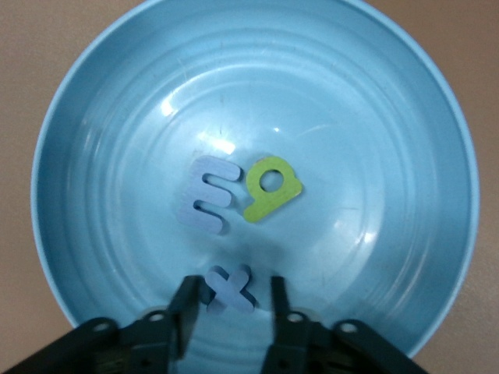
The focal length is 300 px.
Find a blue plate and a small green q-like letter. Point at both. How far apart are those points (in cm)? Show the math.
Blue plate: at (320, 85), depth ~ 15.0 cm
Small green q-like letter: at (267, 202), depth ~ 14.9 cm
Gap in the image plane ~ 6.4 cm
Depth gap = 15.0 - 14.9 = 0.1 cm
Total distance = sqrt(gap in the image plane**2 + depth gap**2) = sqrt(6.4**2 + 0.1**2) = 6.4 cm
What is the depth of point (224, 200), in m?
0.149
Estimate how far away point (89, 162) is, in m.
0.151
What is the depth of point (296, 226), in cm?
15.6
